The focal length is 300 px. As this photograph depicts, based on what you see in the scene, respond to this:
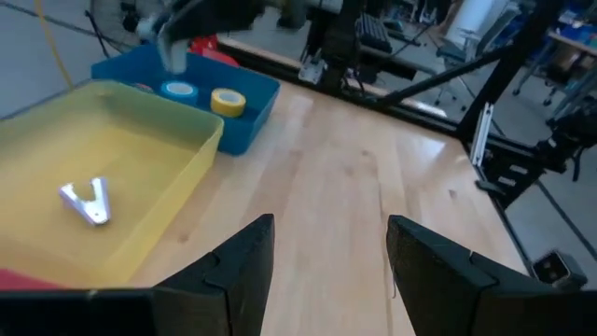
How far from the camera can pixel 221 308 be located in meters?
0.057

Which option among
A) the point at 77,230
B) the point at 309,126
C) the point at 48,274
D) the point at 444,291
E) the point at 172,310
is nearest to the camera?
the point at 172,310

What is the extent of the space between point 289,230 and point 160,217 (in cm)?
15.4

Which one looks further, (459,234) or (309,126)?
(309,126)

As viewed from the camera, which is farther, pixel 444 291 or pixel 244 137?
pixel 244 137

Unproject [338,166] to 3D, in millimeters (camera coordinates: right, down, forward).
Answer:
(65, -8, 527)

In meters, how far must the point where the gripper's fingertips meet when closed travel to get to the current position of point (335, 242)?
0.292

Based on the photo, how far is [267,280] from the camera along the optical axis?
3.61 inches

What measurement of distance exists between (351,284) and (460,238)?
0.221 metres

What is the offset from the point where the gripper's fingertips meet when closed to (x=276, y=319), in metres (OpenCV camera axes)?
(-0.034, 0.126, 0.183)

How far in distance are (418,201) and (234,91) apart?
0.387 meters

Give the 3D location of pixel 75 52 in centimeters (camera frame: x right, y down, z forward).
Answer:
(-177.2, -92.8, 234.4)

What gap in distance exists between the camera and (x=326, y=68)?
2.447 feet

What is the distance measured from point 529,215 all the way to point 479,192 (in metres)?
2.007

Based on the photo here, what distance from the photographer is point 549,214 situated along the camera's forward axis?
2203mm

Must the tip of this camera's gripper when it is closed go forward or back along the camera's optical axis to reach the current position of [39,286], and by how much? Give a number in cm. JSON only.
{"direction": "forward", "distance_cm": 9.3}

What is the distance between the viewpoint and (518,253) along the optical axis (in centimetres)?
47.2

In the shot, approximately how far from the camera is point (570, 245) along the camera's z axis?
195.8 cm

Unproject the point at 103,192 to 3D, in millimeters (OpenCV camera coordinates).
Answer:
(-217, 24, 328)

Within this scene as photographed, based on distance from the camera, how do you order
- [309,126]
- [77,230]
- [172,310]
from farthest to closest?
[309,126], [77,230], [172,310]

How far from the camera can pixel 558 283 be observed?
0.400 meters

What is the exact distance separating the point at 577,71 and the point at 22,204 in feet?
16.631

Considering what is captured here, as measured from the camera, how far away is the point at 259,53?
831 millimetres

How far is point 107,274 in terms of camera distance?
237mm

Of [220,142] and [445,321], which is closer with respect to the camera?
[445,321]

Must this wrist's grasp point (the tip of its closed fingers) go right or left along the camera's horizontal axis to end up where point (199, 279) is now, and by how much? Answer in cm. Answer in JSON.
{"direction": "left", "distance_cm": 3.1}

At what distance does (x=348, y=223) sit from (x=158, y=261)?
24.3cm
